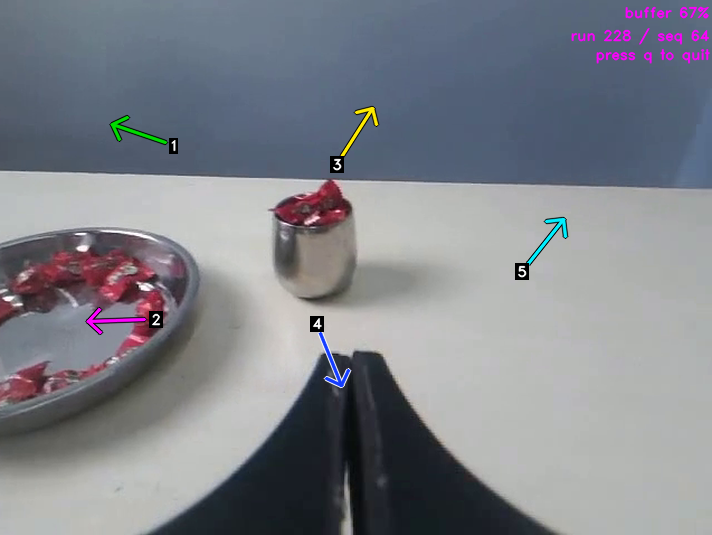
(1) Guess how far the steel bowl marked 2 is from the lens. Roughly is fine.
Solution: 45 cm.
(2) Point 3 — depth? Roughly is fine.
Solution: 87 cm.
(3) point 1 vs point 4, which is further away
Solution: Point 1.
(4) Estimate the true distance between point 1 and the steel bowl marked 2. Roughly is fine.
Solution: 57 cm.
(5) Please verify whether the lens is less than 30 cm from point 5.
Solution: No.
